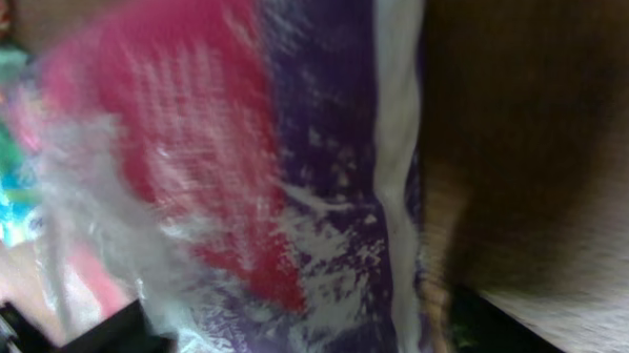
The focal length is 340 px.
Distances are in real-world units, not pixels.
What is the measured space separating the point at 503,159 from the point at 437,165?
16mm

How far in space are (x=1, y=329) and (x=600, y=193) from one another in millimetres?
742

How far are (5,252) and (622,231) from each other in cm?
61.2

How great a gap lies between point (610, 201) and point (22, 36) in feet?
0.992

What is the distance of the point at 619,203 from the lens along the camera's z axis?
0.075m

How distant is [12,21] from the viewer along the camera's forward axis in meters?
0.210

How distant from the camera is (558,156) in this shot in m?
0.079

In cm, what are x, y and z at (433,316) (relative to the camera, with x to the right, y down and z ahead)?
(3.8, 4.5, 11.0)

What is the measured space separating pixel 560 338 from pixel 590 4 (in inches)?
3.19

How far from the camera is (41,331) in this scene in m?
0.471

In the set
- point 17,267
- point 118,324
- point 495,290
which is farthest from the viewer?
point 17,267

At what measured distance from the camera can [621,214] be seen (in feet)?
0.248

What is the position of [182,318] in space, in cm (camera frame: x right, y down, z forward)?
(-2.8, 3.1, 7.2)

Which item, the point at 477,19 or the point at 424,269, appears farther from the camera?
the point at 424,269

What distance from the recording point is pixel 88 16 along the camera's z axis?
6.51 inches

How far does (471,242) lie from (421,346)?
0.133 feet

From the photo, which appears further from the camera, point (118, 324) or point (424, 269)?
point (424, 269)

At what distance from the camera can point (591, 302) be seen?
3.31 inches

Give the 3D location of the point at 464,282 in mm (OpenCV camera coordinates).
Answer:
(44, 31, 101)

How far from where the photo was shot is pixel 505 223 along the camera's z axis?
3.52 inches

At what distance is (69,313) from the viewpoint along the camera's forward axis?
1.163 ft

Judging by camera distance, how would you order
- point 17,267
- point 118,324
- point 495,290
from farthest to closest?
point 17,267 → point 495,290 → point 118,324

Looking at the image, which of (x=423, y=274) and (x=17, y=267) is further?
(x=17, y=267)
